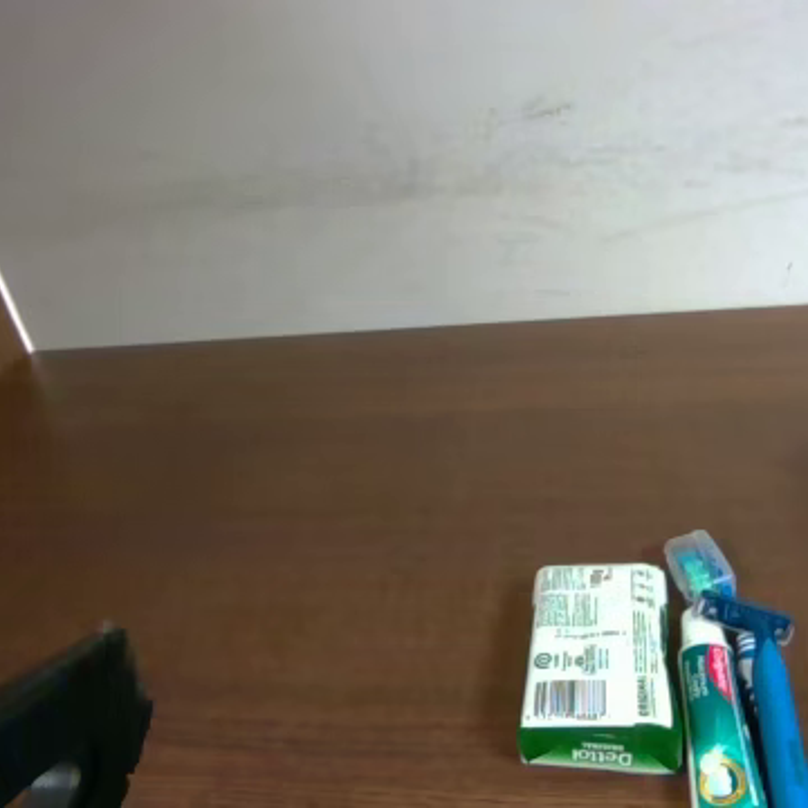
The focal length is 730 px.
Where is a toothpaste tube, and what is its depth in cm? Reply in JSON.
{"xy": [730, 755], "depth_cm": 24.4}
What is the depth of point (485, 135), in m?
0.556
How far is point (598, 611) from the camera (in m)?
0.292
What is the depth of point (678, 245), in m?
0.584
